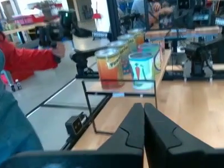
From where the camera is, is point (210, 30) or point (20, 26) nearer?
point (210, 30)

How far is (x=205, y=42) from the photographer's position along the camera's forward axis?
2.474ft

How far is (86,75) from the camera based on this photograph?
40.64 inches

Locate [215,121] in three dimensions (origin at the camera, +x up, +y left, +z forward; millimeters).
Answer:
(-114, -312, 519)

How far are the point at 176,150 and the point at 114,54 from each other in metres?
0.422

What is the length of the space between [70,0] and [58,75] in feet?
5.815

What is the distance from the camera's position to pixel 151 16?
202.6 centimetres

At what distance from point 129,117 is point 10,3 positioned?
5010 millimetres

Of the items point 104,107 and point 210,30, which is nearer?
point 104,107

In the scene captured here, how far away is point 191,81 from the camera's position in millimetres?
787

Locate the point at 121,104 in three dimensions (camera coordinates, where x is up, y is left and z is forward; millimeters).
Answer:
(-80, -40, 715)

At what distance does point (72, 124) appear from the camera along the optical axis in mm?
557

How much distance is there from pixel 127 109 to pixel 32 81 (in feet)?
12.151

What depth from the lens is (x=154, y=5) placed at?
6.583 feet

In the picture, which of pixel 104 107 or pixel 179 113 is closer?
pixel 179 113

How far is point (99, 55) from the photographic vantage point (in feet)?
1.544

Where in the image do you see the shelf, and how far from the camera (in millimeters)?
(127, 88), 462 millimeters

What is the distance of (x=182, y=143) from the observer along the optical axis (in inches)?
2.33
